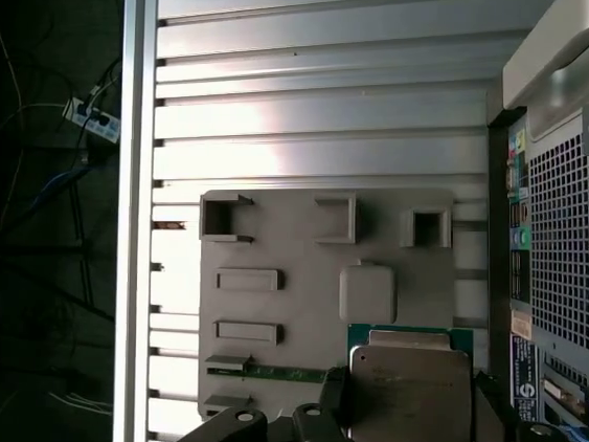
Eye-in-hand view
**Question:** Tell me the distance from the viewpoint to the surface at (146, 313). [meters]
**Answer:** 0.378 meters

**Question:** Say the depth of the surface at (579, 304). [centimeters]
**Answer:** 21.4 centimeters

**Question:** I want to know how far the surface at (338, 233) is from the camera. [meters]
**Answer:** 0.348 meters

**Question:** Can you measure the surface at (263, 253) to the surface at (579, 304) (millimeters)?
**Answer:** 227 millimeters

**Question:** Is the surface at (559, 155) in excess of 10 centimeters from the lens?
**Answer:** yes

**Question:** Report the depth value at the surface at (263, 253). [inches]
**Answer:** 14.1 inches

